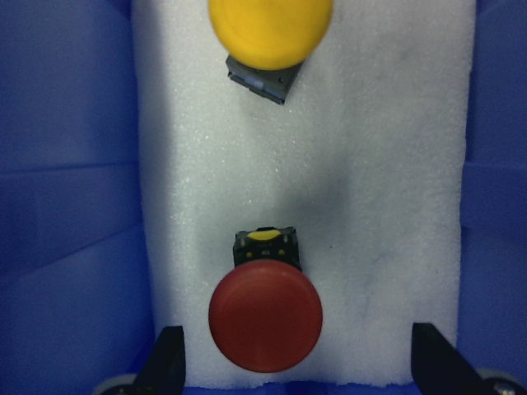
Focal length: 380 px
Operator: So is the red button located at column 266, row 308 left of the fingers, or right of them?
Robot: left
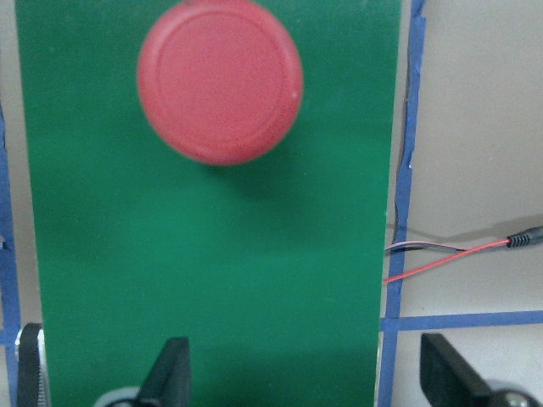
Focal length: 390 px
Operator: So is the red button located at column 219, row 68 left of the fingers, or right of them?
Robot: left
